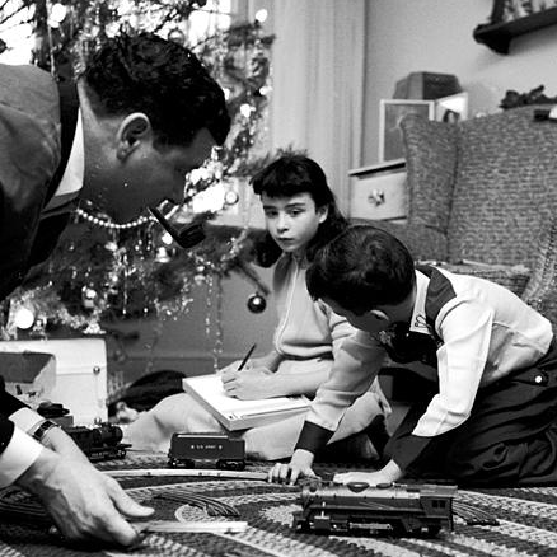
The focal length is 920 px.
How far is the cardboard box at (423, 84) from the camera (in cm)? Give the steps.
Edge pixels: (394, 84), (462, 87)
Physical size ≈ 22.6 cm
Size in the image = √((462 - 394)² + (87 - 84)²) = 68 px
Distance from the camera = focal length · physical size / size in the image = 920 · 22.6 / 68 = 305.8 cm
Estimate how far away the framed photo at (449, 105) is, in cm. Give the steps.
Edge pixels: (435, 107), (468, 107)
Physical size ≈ 10.9 cm
Size in the image = 468 - 435 = 33 px
Distance from the camera = focal length · physical size / size in the image = 920 · 10.9 / 33 = 303.9 cm
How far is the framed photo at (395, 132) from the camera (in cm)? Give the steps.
Edge pixels: (401, 99), (401, 159)
Physical size ≈ 20.6 cm
Size in the image = 159 - 99 = 60 px
Distance from the camera = focal length · physical size / size in the image = 920 · 20.6 / 60 = 315.9 cm
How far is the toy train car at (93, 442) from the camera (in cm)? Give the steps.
Edge pixels: (67, 433), (121, 429)
Physical size ≈ 9.6 cm
Size in the image = √((121 - 67)² + (433 - 429)²) = 54 px
Distance from the camera = focal length · physical size / size in the image = 920 · 9.6 / 54 = 163.6 cm
